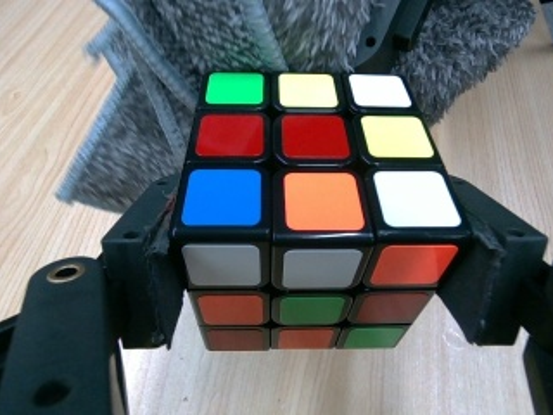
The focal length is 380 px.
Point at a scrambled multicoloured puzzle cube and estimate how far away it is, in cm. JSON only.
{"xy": [318, 208], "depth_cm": 7.8}
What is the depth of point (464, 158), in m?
0.22
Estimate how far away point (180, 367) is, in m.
0.18
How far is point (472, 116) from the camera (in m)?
0.24
